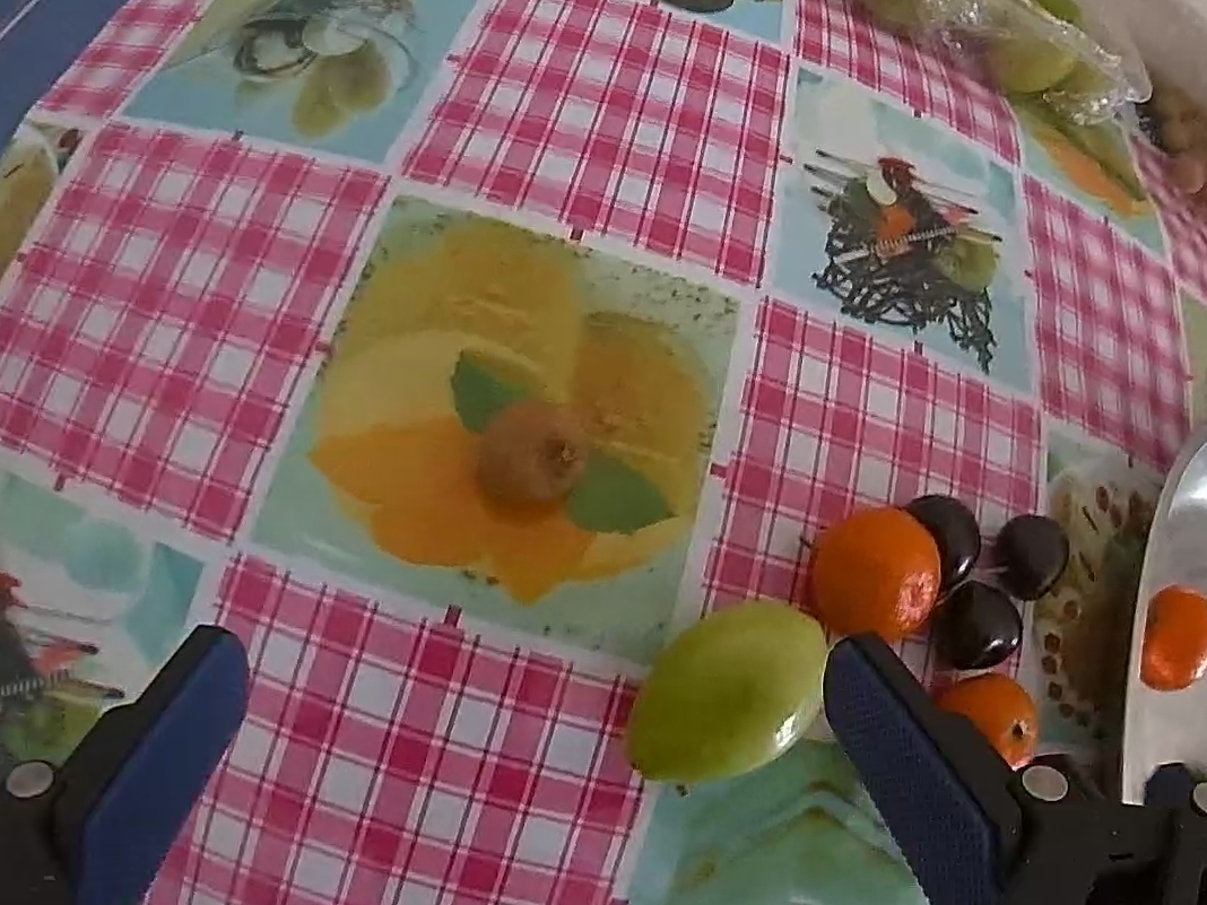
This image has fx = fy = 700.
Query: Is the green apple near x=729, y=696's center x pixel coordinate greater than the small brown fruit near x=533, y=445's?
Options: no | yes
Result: yes
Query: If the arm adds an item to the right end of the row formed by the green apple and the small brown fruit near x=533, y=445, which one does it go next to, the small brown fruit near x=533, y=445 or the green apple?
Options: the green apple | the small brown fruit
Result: the green apple
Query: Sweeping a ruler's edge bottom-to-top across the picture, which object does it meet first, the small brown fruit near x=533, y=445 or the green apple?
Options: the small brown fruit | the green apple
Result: the green apple
